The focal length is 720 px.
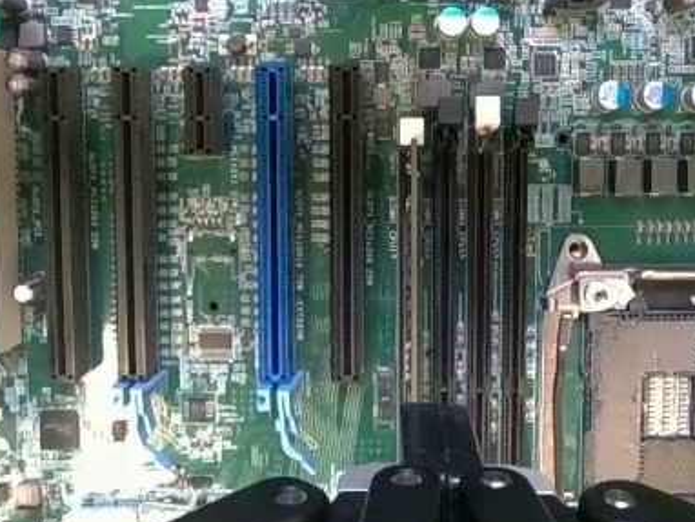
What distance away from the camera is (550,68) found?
7.91 inches

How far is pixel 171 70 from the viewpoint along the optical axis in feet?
0.679

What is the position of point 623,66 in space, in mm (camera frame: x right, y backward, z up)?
(80, -200, 56)

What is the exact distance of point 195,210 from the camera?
0.212 meters

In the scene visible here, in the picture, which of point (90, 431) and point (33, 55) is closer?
point (33, 55)

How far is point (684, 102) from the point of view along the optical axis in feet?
0.650

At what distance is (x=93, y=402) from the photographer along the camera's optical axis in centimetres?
22.1

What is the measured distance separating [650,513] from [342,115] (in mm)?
135

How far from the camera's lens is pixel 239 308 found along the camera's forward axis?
0.706 ft

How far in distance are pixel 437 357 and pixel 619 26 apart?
11.0 centimetres

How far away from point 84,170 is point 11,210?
0.076 feet

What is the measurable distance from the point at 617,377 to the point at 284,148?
0.387ft

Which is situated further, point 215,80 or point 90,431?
point 90,431

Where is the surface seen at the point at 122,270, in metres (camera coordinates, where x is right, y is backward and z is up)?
(-0.064, -0.207, -0.002)

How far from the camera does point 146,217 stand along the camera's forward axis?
0.681 ft

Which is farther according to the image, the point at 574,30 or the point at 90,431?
the point at 90,431

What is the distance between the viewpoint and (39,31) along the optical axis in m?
0.205

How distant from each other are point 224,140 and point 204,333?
5.7cm

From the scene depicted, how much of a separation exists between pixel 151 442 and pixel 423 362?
85mm

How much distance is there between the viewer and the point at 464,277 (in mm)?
209

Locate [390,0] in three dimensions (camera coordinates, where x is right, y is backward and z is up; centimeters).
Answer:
(1.2, -20.1, 7.5)
